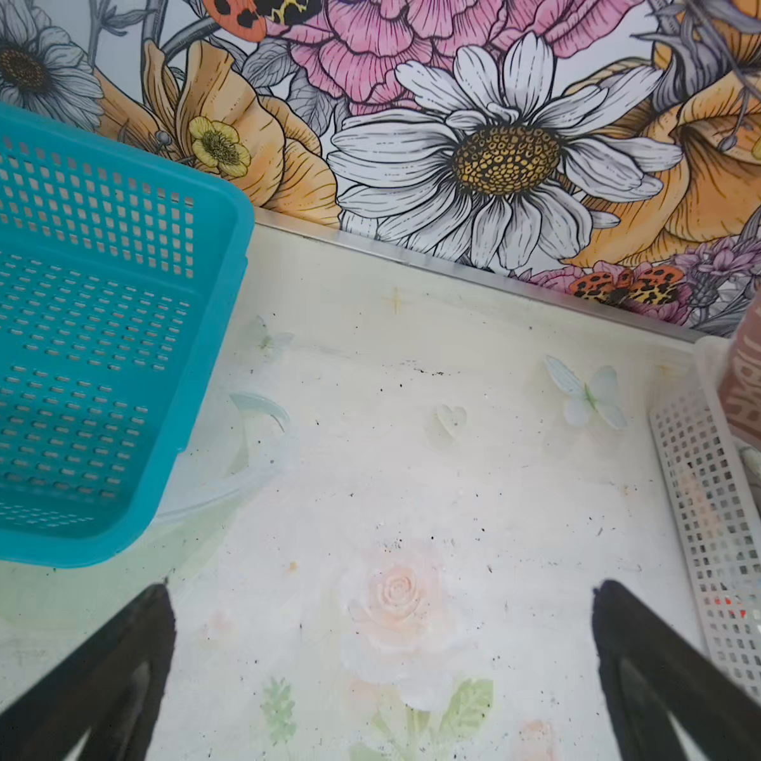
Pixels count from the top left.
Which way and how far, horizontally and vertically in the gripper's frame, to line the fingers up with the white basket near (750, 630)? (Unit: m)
right: 0.309 m; down: 0.258 m

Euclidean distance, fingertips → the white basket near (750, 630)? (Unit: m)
0.434 m

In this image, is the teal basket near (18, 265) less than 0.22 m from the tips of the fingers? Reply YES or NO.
NO

